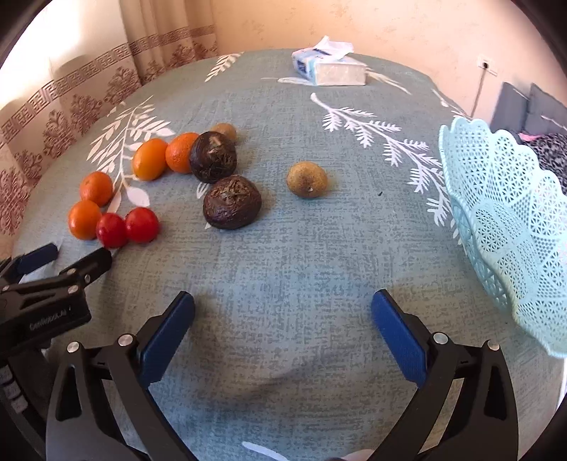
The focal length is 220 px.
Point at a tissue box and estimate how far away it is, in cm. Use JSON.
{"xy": [330, 67], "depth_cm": 25.6}
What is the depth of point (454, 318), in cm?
9.2
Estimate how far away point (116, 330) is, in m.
0.098
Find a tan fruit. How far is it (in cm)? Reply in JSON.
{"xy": [307, 178], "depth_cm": 13.7}
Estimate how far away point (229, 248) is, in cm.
13.2
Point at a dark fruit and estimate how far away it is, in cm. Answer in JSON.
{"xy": [232, 201], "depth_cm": 13.0}
